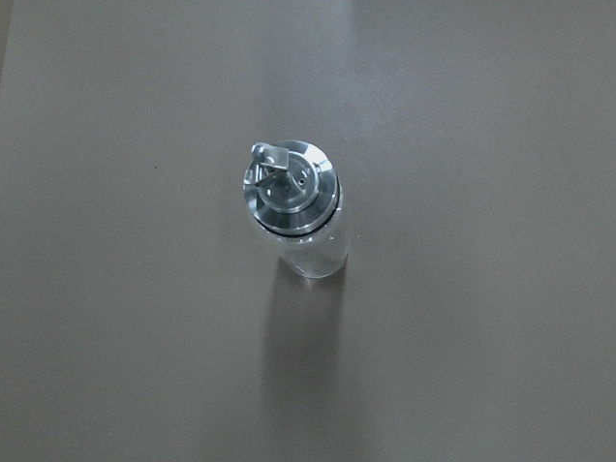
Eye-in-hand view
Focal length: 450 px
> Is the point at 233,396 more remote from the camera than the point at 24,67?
No.
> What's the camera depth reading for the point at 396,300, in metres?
0.384
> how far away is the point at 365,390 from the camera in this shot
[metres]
0.370
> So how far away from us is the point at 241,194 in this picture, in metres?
0.415
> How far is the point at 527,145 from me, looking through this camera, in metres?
0.402
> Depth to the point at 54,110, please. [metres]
0.451
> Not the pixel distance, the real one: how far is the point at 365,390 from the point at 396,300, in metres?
0.079
